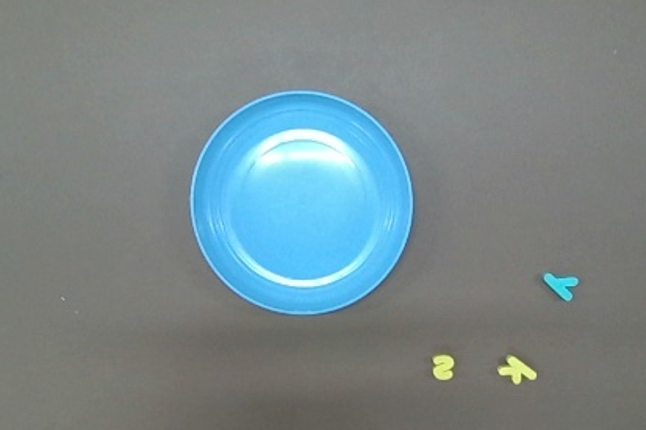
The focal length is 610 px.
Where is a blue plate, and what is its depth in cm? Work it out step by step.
Pixel: (301, 183)
Opposite edges: (301, 91), (301, 313)
Size in the image = 313 - 91 = 222 px
Real size: about 19.7 cm
Depth = focal length * real size / size in the image = 610 * 19.7 / 222 = 54.1 cm
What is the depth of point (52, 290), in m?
0.580
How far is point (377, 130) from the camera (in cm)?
52.7
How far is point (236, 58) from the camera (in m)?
0.542
